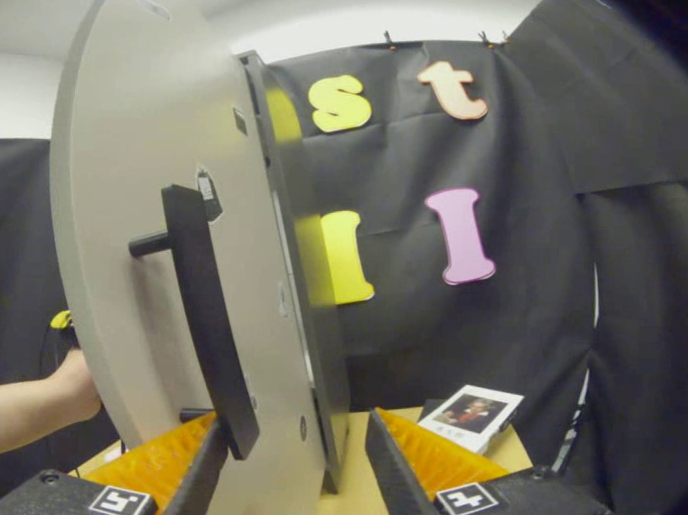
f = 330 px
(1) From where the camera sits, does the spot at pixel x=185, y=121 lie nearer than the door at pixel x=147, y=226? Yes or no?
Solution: No.
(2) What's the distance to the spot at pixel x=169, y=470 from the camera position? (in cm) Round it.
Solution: 7cm.
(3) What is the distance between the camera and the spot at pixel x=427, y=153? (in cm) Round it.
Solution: 81cm.
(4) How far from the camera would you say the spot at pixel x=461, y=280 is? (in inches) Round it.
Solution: 30in.
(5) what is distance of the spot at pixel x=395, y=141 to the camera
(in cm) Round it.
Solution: 83cm.
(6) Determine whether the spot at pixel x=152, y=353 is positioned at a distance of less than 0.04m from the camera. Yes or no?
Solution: No.
